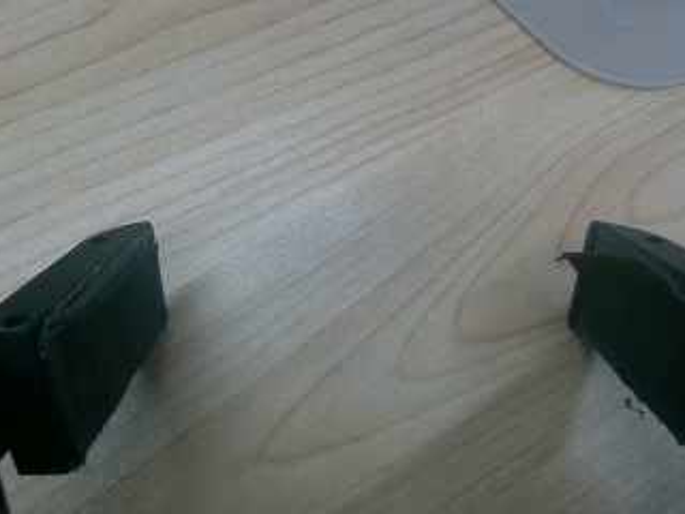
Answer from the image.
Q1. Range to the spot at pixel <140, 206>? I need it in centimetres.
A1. 10.9 cm.

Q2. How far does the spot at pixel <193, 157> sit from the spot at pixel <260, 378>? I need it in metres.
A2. 0.057 m.

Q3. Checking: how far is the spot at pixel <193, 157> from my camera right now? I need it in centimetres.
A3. 11.5 cm.

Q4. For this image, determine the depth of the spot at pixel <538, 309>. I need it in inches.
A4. 4.0 in.

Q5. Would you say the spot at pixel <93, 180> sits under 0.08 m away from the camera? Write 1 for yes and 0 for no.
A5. 0

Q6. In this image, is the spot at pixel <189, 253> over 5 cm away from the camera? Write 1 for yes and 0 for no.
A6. 1

